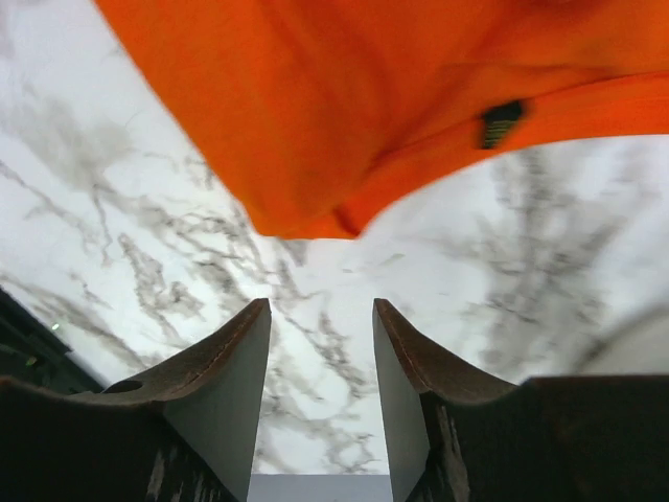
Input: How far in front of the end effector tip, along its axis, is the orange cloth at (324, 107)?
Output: 55 millimetres.
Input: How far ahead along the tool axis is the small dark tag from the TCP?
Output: 52 millimetres.
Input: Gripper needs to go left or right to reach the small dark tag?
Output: Right.
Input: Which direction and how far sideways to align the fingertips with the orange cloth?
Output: 2 millimetres to the right.
